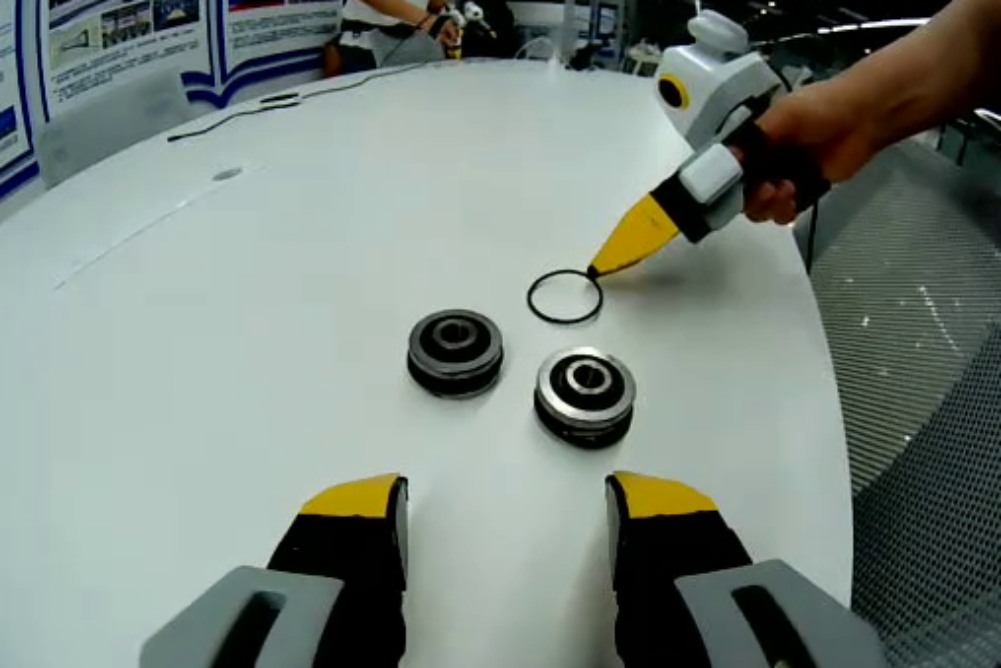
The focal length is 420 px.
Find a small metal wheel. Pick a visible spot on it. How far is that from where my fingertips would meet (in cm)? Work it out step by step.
Where the fingertips would meet: pixel (512, 480), depth ≈ 11.6 cm
Small metal wheel: pixel (454, 343), depth ≈ 17.7 cm
Ahead = object depth - fingertip depth = 17.7 - 11.6 = 6.1 cm
Right of the fingertips ≈ -2.3 cm
Down from the fingertips ≈ -3.4 cm
Straight-line distance = √(ahead² + right² + down²) = √(6.1² + (-2.3)² + (-3.4)²) = 7.4 cm
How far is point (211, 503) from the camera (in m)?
0.119
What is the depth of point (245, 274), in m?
0.246
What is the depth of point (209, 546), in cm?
10.4
